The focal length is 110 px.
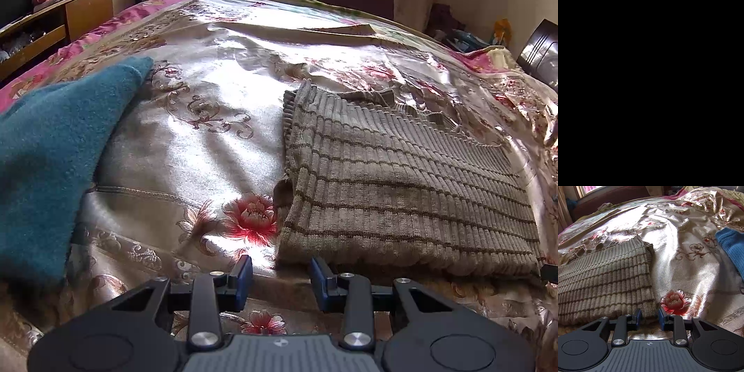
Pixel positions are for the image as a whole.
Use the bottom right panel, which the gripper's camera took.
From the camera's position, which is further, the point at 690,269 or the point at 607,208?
the point at 607,208

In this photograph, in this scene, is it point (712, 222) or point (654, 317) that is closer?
point (654, 317)

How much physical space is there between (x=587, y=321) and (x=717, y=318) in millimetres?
226

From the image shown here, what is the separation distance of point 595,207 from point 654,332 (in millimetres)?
2278

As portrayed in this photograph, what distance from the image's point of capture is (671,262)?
0.225m

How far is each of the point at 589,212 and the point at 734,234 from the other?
7.574ft

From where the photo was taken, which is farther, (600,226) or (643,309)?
(600,226)

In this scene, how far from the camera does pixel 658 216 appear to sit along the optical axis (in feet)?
1.483

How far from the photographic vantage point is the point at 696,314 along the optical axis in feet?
0.447

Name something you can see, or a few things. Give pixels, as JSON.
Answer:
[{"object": "blue knit", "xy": [743, 257]}]

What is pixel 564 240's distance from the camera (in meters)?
0.600

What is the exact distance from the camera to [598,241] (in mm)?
385

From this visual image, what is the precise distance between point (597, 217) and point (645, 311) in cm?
101.6

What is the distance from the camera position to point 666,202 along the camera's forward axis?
0.648 metres

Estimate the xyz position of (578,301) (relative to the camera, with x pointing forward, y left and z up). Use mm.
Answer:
(188, 156, -46)

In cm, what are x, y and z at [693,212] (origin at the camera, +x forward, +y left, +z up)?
(43.9, -21.4, 34.1)

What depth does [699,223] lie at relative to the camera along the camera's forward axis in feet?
1.233

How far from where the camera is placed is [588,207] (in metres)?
1.487
